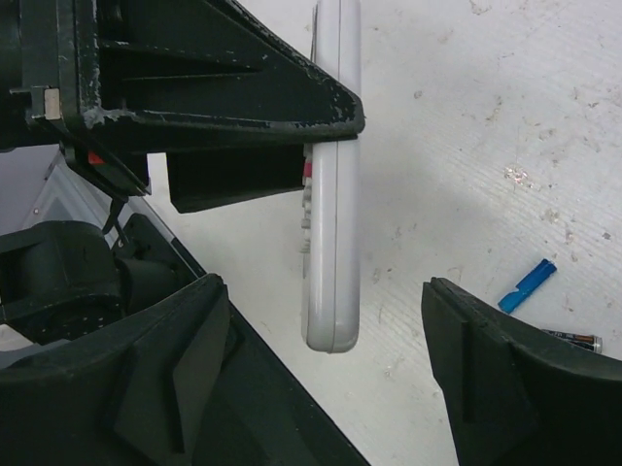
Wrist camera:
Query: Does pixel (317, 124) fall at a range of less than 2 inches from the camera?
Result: No.
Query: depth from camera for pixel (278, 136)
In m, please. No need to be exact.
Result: 0.13 metres.
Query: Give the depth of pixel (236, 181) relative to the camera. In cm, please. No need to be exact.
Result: 19 centimetres.
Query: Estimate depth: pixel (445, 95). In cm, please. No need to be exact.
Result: 31 centimetres.
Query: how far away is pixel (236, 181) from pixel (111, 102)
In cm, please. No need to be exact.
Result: 8 centimetres.
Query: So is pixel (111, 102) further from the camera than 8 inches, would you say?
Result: No.
